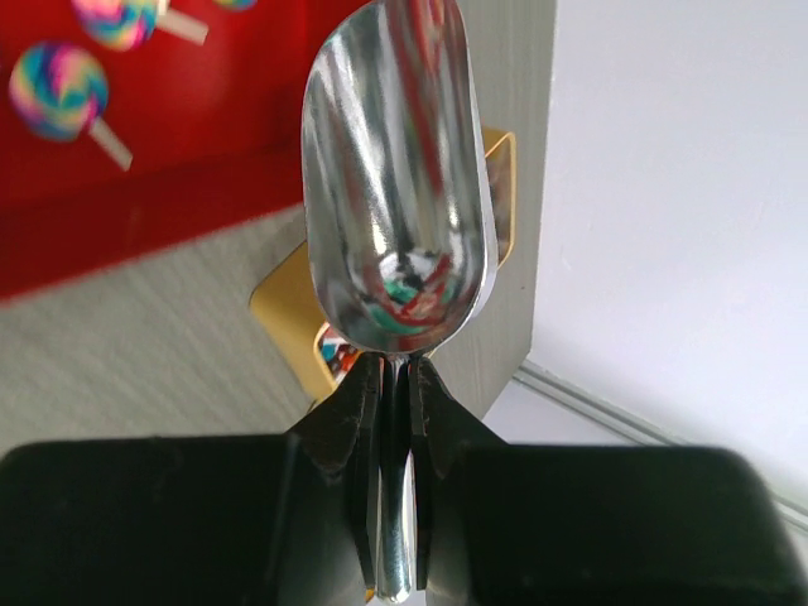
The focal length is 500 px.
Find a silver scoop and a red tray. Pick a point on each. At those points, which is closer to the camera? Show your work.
Silver scoop: pixel (397, 195), depth ~ 12.6 cm
Red tray: pixel (206, 116), depth ~ 19.5 cm
Depths: 12.6 < 19.5
Answer: silver scoop
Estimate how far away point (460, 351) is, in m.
0.53
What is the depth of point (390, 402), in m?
0.12
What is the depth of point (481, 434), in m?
0.08
